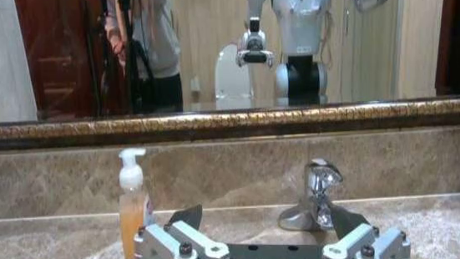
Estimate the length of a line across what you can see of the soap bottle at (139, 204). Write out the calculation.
Actual size ≈ 4.5 cm
Edge pixels: (120, 206), (150, 203)
Size in pixels = √((150 − 120)² + (206 − 203)²) = 30 px
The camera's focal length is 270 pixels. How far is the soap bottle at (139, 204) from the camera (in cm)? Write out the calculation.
Depth = focal length × actual size ÷ size in pixels = 270 × 4.5 ÷ 30 = 40.5 cm
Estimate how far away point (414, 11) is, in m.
1.522
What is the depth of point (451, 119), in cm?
48.6
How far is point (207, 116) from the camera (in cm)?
48.6
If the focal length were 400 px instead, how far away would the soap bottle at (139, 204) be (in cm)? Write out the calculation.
Depth = focal length × actual size ÷ size in pixels = 400 × 4.5 ÷ 30 = 60.0 cm
